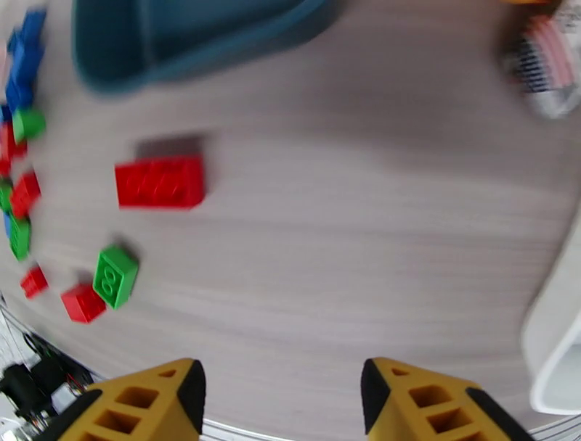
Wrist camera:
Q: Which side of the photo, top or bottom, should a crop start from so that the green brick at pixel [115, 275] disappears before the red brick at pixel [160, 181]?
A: bottom
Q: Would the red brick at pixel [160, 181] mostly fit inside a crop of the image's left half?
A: yes
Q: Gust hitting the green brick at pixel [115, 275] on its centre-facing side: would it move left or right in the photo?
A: left
